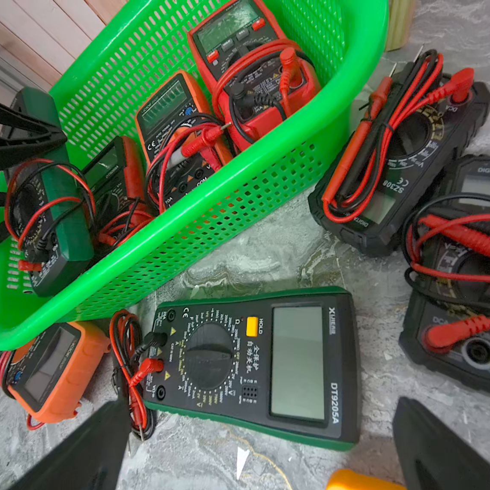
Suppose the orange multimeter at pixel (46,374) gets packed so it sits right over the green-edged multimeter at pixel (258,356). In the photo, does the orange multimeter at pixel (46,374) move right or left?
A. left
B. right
B
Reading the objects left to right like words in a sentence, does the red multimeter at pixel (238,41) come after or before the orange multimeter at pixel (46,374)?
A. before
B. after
B
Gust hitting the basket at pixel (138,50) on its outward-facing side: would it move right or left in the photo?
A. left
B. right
B
